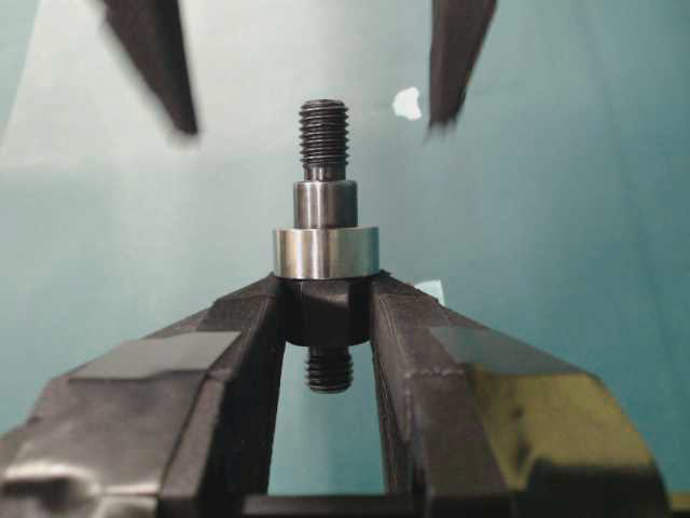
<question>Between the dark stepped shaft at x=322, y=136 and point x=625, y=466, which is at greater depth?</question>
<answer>dark stepped shaft at x=322, y=136</answer>
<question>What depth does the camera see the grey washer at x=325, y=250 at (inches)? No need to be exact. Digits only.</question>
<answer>6</answer>
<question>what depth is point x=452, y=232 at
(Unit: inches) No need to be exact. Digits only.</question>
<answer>10</answer>
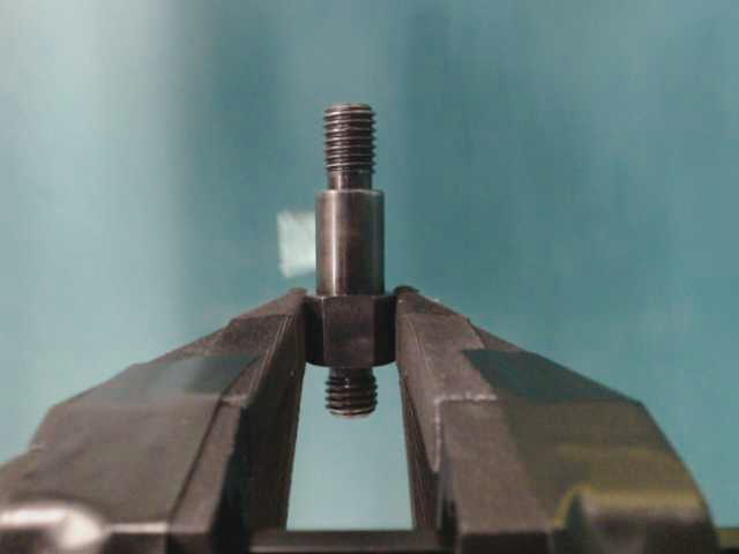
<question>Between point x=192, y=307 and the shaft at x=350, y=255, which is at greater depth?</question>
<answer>point x=192, y=307</answer>
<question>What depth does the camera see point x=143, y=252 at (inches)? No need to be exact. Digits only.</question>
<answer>9</answer>
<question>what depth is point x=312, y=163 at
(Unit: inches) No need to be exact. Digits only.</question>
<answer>9</answer>
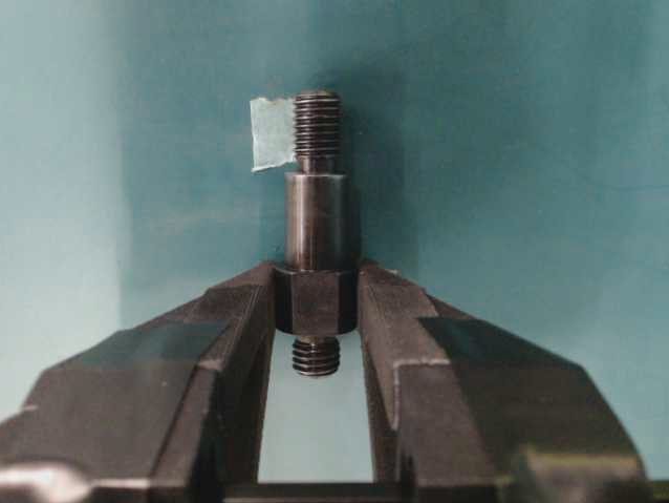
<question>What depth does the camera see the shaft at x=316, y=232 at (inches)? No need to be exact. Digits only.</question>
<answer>6</answer>
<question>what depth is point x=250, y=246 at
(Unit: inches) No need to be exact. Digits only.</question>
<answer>6</answer>
